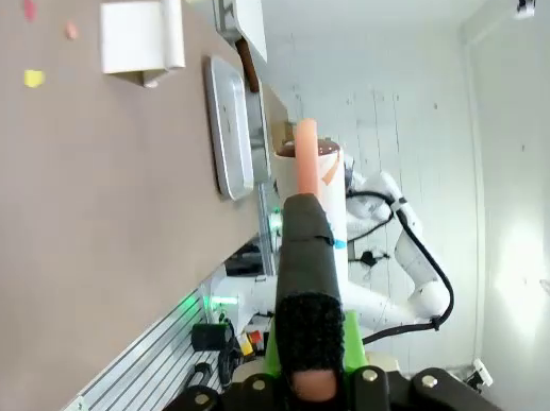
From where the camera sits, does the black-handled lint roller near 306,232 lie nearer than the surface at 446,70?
yes

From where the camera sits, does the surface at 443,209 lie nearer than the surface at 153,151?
no

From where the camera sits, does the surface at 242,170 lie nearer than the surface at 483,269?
yes

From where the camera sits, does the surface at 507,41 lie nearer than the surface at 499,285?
yes

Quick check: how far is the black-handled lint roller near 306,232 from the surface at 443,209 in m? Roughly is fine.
4.3 metres

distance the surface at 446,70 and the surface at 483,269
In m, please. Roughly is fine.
2.3 metres

